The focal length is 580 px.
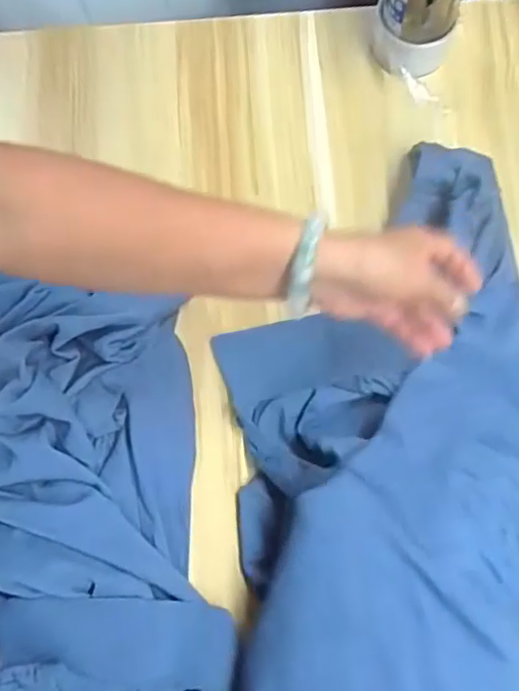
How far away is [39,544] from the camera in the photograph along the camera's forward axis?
0.433m

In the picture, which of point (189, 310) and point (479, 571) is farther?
point (189, 310)

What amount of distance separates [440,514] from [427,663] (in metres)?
0.098

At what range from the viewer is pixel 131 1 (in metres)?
1.006

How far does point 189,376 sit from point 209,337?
0.041 m

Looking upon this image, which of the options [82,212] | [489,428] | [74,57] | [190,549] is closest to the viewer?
[82,212]

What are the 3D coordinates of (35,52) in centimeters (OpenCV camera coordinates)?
(-25.1, -32.9, 65.5)

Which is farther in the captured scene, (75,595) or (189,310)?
(189,310)

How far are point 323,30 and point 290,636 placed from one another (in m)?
0.607

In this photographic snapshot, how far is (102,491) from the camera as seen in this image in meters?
0.472

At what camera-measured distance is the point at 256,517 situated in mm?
503

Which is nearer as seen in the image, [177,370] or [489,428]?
[489,428]

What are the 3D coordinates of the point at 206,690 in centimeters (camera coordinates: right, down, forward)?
(-4.0, 26.7, 45.0)

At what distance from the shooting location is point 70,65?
657 mm

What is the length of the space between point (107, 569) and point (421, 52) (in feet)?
1.850

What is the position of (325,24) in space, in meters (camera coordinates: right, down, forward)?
(0.074, -0.358, 0.642)

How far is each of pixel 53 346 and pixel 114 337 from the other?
49 millimetres

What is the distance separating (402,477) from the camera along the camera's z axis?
433mm

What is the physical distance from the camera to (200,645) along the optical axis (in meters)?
0.451

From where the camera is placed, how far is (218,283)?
373mm

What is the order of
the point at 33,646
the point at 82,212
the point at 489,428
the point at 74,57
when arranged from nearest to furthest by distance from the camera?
the point at 82,212, the point at 33,646, the point at 489,428, the point at 74,57

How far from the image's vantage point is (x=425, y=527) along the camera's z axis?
0.416 metres

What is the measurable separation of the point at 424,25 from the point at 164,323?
1.405ft
